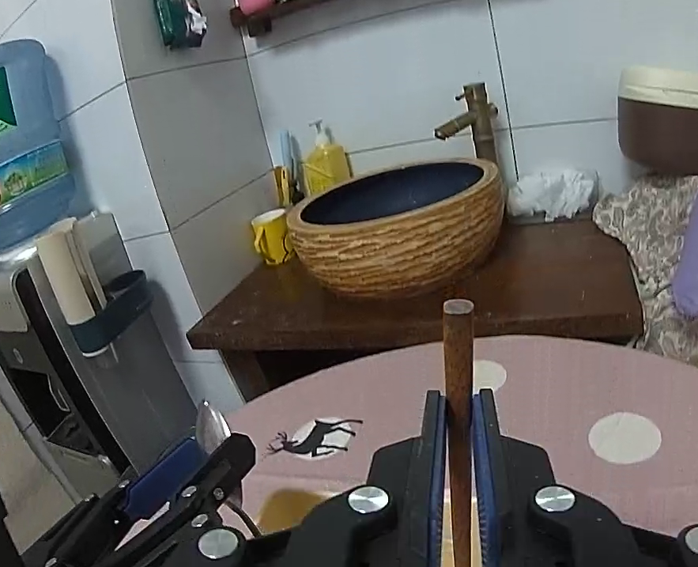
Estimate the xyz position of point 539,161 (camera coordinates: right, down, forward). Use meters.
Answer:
(0.399, -0.264, 0.959)

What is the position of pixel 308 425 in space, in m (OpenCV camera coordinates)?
(-0.052, 0.166, 0.558)

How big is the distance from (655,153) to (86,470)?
1321mm

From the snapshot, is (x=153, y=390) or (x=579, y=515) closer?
(x=579, y=515)

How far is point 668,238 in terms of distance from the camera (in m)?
0.646

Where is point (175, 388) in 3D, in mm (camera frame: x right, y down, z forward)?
(-417, 241, 1080)

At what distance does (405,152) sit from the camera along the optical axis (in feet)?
3.491

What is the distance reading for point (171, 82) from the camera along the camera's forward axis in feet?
2.907

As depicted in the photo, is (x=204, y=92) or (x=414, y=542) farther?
(x=204, y=92)

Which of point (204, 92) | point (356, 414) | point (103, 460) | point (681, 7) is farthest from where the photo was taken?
point (204, 92)

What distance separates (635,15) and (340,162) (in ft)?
2.358

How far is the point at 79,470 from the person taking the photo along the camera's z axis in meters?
0.967

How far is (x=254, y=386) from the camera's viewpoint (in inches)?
36.76

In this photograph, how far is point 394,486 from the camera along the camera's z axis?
8.4 centimetres

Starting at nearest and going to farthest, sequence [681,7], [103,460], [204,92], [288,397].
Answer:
[288,397], [681,7], [103,460], [204,92]

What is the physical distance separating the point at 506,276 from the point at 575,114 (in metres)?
0.423

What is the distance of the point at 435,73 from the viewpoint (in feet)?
3.137

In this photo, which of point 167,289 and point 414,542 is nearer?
point 414,542

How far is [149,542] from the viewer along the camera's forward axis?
144 mm

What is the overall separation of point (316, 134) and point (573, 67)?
578 mm

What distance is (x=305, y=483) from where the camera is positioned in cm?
47.4

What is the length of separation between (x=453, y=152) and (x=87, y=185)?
2.661ft

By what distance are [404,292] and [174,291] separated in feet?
1.635
